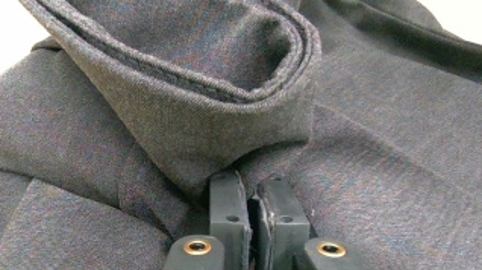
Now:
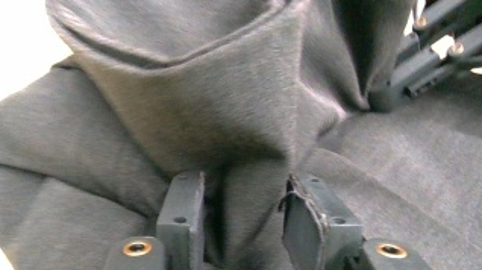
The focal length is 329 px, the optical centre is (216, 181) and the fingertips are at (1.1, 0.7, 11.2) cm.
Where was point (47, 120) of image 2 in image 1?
[34, 117]
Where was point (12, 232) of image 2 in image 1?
out of view
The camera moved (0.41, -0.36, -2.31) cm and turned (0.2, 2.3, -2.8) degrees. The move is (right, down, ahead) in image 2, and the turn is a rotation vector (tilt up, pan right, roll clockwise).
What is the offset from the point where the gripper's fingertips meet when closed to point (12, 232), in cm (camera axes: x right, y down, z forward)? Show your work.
Match in image 1: out of view, so can't triangulate
Depth ≈ 12.8 cm
Right of the camera = (x - centre x) × depth / focal length = (12 - 216) × 12.8 / 329 = -7.9 cm
Down from the camera = (y - centre y) × depth / focal length = (232 - 181) × 12.8 / 329 = 2.0 cm
From the fingertips = (right, down, depth) - fingertips = (-7.9, 2.0, 12.8) - (1.1, 0.7, 11.2) = (-9.0, 1.3, 1.6) cm
Between the fingers? no
